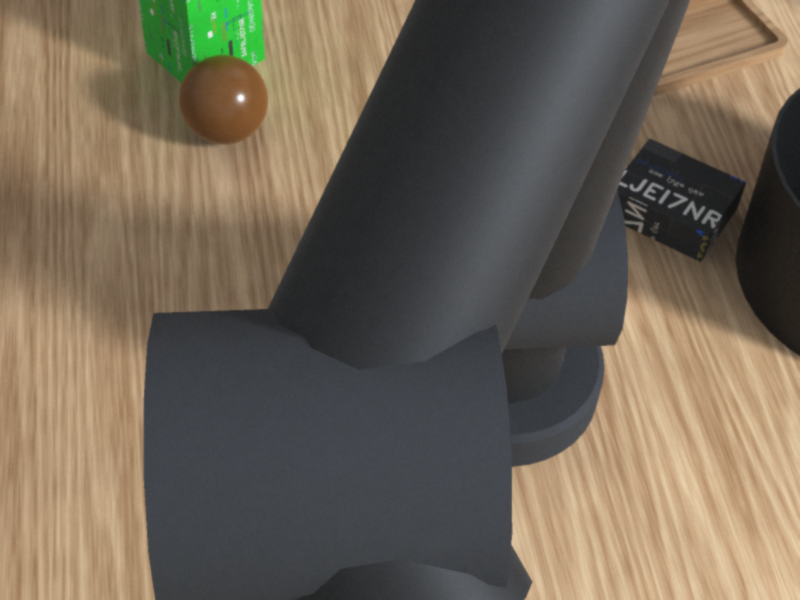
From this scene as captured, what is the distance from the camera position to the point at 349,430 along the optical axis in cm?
39.5

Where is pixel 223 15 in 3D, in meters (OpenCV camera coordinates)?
(-0.135, -0.217, 1.011)

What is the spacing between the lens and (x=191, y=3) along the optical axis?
3.213 feet

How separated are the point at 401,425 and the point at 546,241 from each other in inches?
3.13

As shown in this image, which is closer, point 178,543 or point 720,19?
point 178,543

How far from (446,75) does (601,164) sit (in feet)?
0.737

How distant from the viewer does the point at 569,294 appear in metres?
0.742

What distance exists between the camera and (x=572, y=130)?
16.37 inches

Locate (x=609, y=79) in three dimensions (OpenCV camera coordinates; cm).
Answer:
(6.6, -7.0, 42.0)

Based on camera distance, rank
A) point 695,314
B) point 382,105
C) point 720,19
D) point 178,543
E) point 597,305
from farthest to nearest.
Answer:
point 720,19, point 695,314, point 597,305, point 382,105, point 178,543

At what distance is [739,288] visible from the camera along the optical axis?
942mm

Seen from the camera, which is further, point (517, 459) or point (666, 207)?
point (666, 207)

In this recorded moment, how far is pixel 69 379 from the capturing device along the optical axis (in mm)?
872

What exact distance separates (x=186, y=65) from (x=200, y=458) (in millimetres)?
689

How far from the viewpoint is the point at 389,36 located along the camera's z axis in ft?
3.614

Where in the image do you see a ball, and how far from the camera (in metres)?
(223, 99), 0.965 metres

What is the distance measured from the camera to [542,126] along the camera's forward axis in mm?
409

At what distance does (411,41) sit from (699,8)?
2.535 ft
